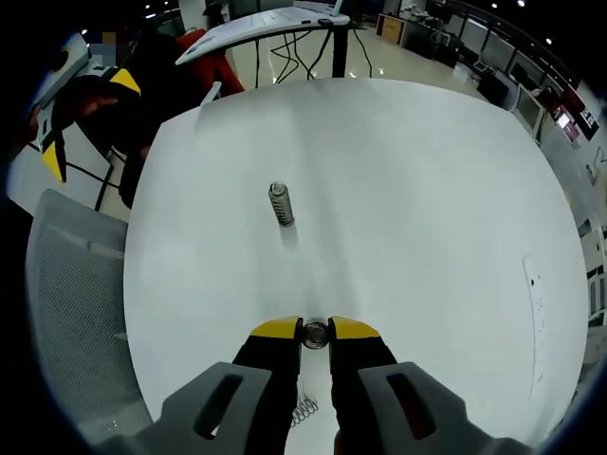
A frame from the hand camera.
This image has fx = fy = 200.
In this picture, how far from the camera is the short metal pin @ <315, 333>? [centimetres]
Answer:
around 10.6 cm
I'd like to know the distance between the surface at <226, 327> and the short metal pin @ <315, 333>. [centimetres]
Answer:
around 10.4 cm
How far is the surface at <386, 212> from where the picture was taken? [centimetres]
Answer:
around 20.4 cm
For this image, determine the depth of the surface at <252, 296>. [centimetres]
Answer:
around 17.3 cm
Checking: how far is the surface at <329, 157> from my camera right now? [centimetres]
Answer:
around 23.4 cm
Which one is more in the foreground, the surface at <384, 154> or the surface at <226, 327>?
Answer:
the surface at <226, 327>
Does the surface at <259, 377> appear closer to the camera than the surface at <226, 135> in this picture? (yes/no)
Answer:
yes
